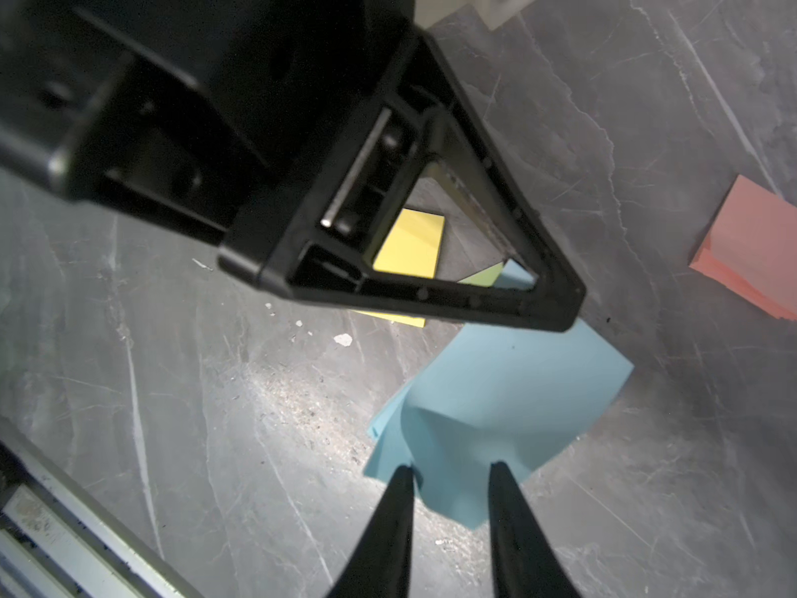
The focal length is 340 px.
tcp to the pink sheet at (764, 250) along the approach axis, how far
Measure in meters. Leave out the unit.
0.159

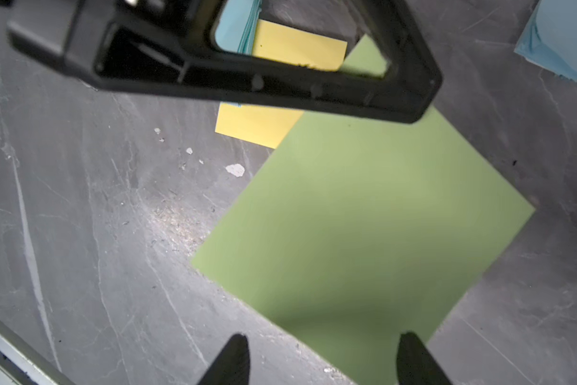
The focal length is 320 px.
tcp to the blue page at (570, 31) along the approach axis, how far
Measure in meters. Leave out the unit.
0.157

